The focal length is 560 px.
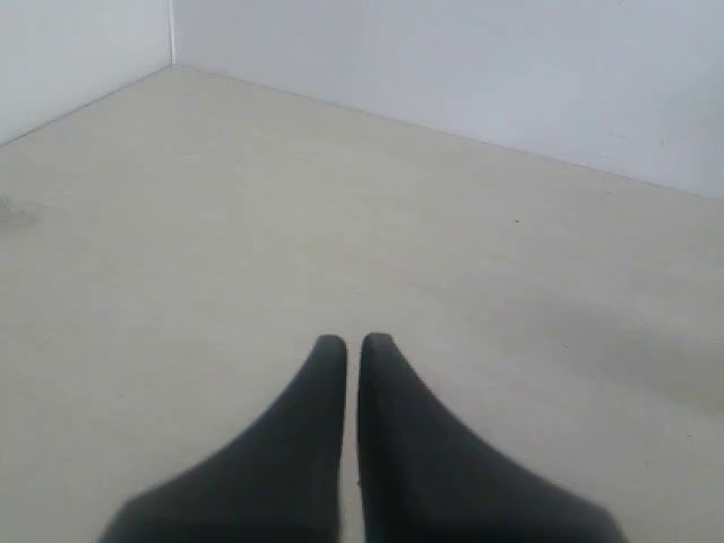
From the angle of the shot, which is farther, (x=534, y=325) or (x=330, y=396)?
(x=534, y=325)

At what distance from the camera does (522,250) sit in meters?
0.495

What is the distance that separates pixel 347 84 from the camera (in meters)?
0.706

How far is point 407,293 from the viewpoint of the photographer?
42.7 cm

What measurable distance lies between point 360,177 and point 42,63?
33.9 cm

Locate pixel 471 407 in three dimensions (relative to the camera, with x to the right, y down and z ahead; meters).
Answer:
(0.068, 0.099, 0.343)

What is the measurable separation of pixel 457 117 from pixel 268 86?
256 mm

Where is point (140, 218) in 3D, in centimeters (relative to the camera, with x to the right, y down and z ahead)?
(-18.2, -2.3, 46.5)

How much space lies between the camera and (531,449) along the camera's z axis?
0.323 m

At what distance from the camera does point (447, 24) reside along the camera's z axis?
0.630 metres

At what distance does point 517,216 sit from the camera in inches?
21.45

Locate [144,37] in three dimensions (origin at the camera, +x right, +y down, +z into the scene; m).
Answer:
(-0.270, -0.261, 0.704)

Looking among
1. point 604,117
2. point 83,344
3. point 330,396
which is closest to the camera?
point 330,396

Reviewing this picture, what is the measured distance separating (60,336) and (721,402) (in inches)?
16.81

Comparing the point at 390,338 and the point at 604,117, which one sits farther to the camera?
the point at 604,117

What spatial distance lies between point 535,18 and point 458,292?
13.37 inches

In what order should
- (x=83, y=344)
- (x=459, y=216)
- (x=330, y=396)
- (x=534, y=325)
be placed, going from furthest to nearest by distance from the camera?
(x=459, y=216) → (x=534, y=325) → (x=83, y=344) → (x=330, y=396)

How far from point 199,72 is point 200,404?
22.22 inches

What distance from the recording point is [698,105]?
590mm

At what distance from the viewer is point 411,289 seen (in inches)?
16.97

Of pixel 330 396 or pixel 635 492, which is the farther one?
pixel 635 492

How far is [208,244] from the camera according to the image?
1.468 ft

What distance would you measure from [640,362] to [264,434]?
0.385 metres
